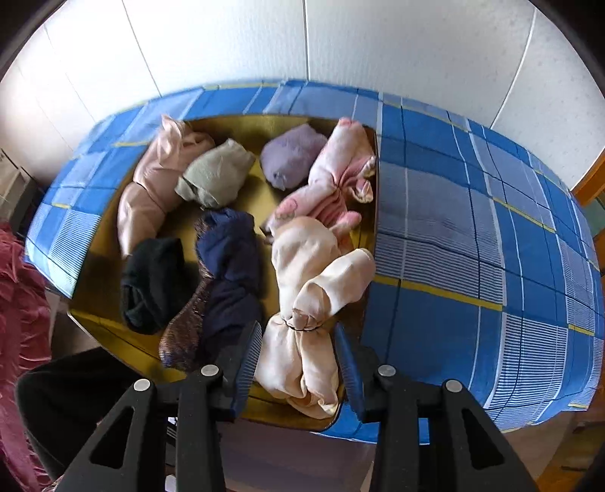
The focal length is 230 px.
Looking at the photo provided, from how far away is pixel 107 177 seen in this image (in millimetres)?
303

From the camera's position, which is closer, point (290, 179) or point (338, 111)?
point (290, 179)

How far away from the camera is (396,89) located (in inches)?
12.74

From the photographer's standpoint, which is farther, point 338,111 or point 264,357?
point 338,111

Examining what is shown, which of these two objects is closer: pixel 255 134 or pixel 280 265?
pixel 280 265

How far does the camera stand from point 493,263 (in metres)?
0.200

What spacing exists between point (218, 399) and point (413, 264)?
0.207 m

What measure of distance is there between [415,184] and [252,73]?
0.400 meters

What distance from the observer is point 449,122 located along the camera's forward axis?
11.54 inches

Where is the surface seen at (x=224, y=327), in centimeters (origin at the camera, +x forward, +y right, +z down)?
(15.3, -5.0, 4.5)

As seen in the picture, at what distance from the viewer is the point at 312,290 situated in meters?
0.132

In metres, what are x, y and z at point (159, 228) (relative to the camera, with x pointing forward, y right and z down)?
(0.226, -0.154, -0.039)

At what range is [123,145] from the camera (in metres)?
0.336

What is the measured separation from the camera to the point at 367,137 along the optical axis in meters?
0.207

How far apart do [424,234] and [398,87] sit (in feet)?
1.075

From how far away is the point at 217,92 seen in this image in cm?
35.1

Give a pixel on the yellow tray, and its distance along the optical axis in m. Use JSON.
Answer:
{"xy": [242, 127], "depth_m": 0.247}

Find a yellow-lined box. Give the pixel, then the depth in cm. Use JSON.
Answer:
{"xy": [250, 197], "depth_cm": 24.4}

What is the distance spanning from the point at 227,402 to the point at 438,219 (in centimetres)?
26.1
